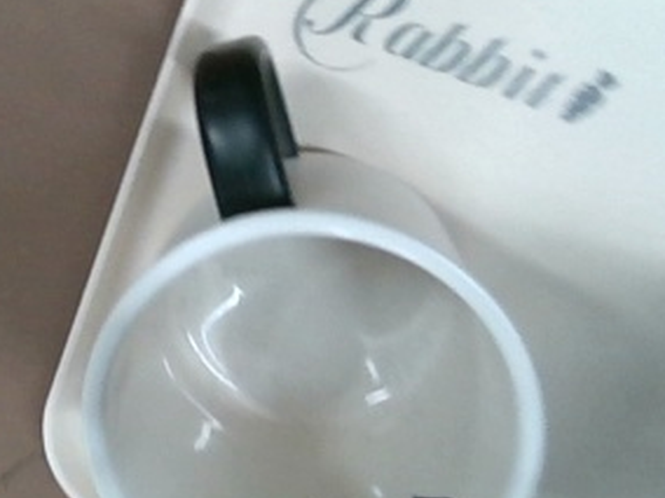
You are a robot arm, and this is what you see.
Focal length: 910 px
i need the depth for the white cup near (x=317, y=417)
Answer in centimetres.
Somewhere near 27.5 cm.

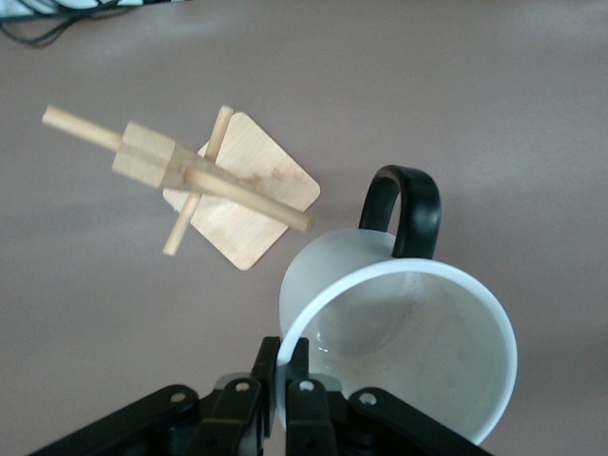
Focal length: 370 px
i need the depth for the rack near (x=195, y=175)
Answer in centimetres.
Somewhere near 20.3 cm.

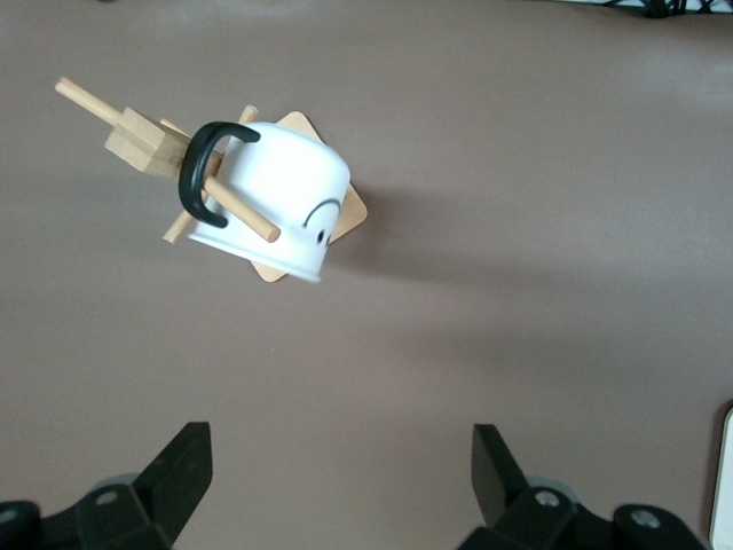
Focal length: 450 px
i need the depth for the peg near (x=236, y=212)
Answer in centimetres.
Somewhere near 24.7 cm.

